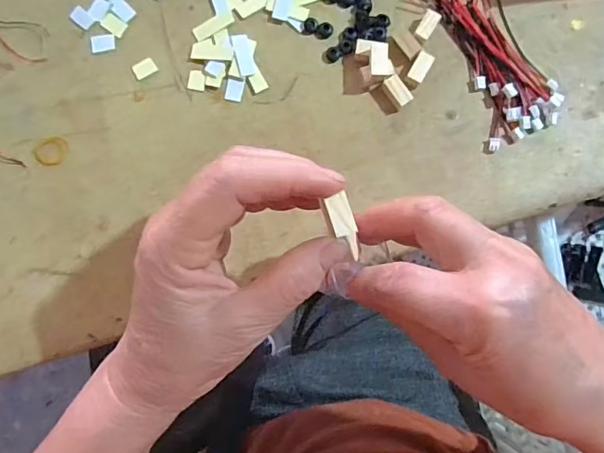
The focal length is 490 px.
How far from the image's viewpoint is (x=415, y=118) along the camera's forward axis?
0.33 meters

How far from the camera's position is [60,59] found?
0.32 m

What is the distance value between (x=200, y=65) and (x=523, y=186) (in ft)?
0.75

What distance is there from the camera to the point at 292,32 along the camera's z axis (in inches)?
13.02

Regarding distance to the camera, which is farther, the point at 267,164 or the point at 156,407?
the point at 156,407

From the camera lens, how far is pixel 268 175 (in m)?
0.19

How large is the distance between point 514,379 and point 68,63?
31.6 centimetres

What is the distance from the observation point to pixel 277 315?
0.676 ft

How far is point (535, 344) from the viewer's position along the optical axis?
0.601ft

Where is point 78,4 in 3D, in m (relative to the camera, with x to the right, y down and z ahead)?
(-0.145, -0.144, 0.330)

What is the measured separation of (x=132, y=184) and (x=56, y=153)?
50 mm

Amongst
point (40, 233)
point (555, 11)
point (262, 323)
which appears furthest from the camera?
point (555, 11)

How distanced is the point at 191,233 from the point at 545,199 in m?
0.24

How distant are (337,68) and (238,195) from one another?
0.18 m

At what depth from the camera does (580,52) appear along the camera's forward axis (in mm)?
332

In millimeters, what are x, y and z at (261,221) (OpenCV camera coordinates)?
(-25, -3, 313)

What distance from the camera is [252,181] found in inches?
7.35

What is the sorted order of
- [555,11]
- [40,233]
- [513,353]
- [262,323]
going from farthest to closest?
[555,11] → [40,233] → [262,323] → [513,353]

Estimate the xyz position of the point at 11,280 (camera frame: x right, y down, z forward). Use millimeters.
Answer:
(-175, 34, 302)

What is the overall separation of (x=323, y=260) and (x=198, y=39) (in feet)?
0.65

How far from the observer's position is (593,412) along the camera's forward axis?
19.1 cm

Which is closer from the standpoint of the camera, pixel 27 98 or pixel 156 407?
pixel 156 407

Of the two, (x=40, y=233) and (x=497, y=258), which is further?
(x=40, y=233)
